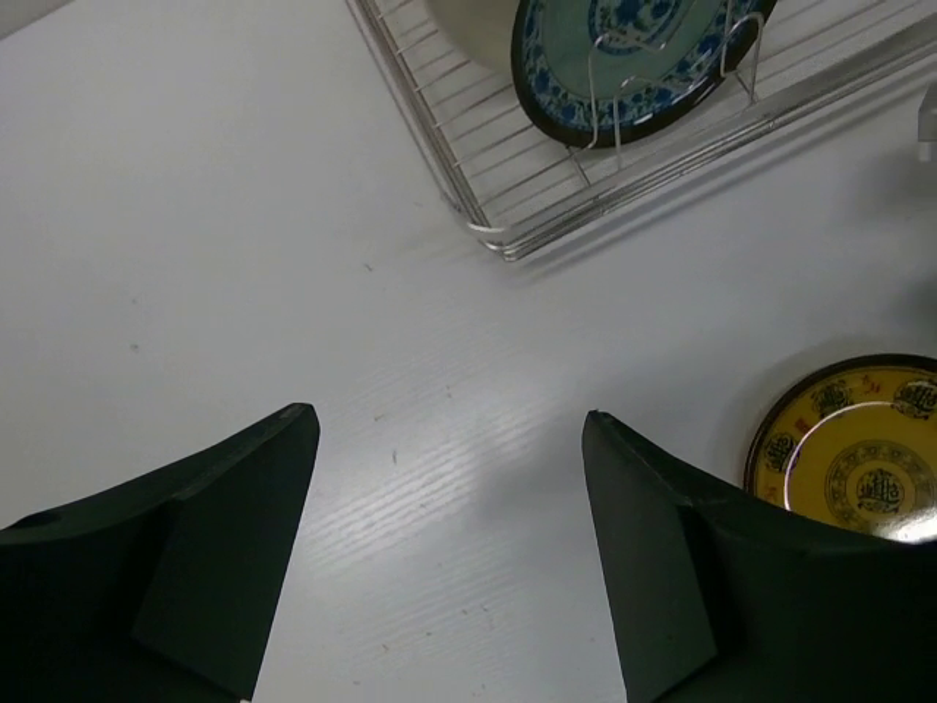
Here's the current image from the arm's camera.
Operator: So in this frame, is the gripper off to the right or the left of the blue-patterned plate @ 558,32?
Robot: left
Operator: Quick check: is the small gold-patterned plate @ 844,450 more than 12 cm away from the fingertips on the gripper, as the crow flies? Reply YES or NO.
Robot: YES
Operator: Down or up in the picture: which way must the small gold-patterned plate @ 844,450 go to end up at the blue-patterned plate @ 558,32?
Robot: up
